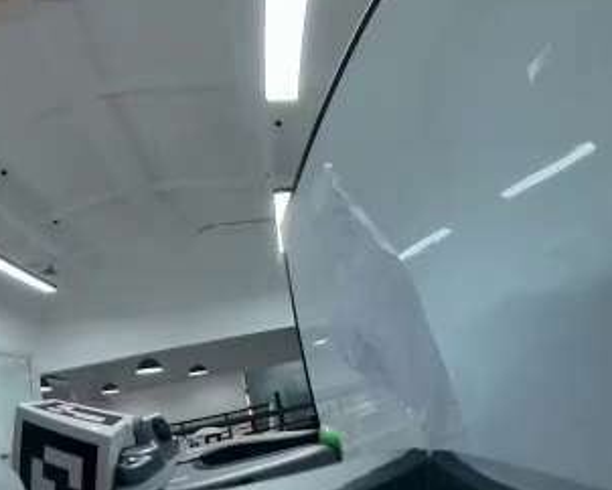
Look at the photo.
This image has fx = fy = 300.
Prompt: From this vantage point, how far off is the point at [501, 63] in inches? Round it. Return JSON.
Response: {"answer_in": 8}

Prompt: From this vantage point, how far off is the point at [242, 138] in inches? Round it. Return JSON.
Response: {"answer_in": 132}

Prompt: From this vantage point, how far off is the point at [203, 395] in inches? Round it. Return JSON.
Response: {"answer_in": 208}

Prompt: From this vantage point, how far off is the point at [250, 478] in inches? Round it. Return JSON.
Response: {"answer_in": 6}

